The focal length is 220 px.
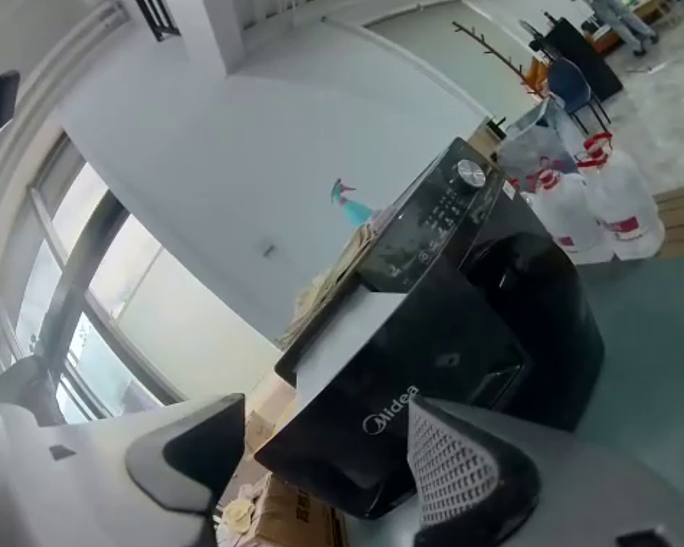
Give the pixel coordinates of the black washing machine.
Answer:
[497,281]

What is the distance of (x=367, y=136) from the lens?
1260 mm

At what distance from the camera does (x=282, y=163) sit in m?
1.161

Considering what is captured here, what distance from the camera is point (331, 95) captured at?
4.129ft

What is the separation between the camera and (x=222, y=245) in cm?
107.4

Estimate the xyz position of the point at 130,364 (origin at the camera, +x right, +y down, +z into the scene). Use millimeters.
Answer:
(-1571, 657, 1111)

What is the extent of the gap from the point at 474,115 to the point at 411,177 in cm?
97.9

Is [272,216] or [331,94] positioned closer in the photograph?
[272,216]

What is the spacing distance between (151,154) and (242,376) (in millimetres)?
1631

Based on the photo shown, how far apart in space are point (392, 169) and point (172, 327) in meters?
1.821

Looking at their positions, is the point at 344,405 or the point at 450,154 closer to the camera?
the point at 344,405

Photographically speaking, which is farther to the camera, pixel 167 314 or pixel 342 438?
pixel 167 314

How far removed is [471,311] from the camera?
0.138 m

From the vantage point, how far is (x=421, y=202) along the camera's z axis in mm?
356

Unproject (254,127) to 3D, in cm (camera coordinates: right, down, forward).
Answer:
(-52.5, -91.5, 115.7)

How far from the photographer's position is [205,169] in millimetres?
1091

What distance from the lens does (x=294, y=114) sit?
1.203 meters

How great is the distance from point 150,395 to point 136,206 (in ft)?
4.499
